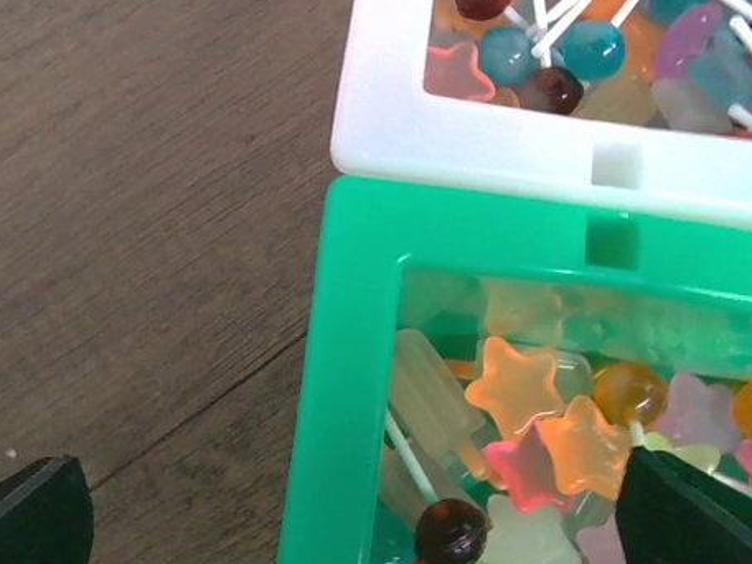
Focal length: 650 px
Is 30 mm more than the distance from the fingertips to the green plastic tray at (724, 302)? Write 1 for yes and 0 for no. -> 0
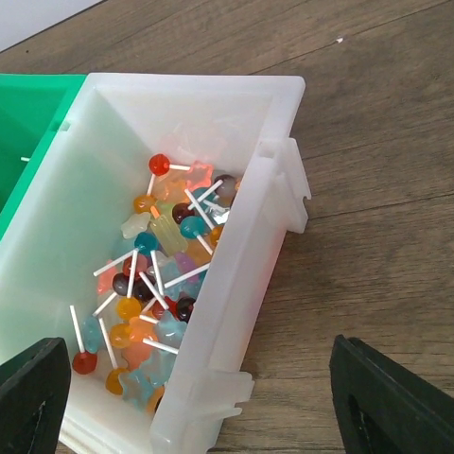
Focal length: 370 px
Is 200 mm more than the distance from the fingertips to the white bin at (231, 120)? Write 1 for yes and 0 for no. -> 1
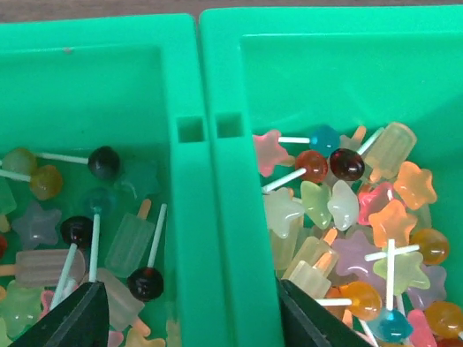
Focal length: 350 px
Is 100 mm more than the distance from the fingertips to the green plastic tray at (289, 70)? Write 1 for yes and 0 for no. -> 1
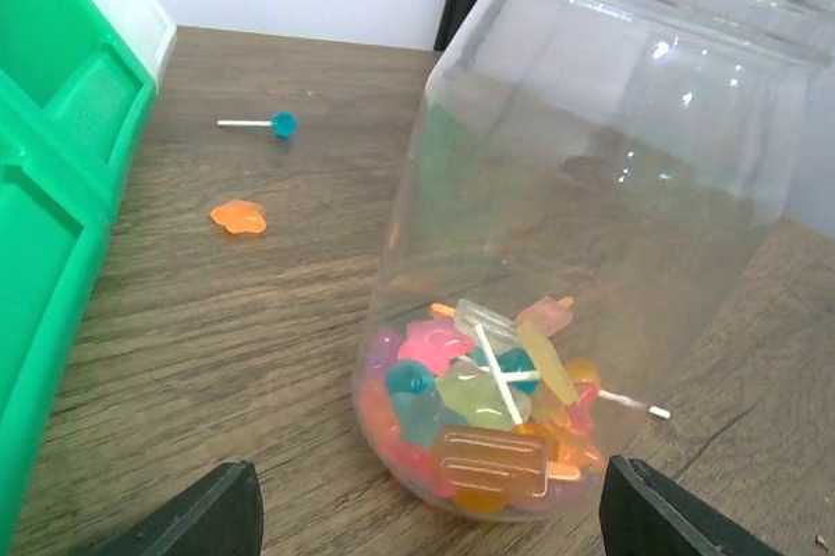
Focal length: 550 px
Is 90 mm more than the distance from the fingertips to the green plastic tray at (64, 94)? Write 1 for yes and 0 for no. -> 0
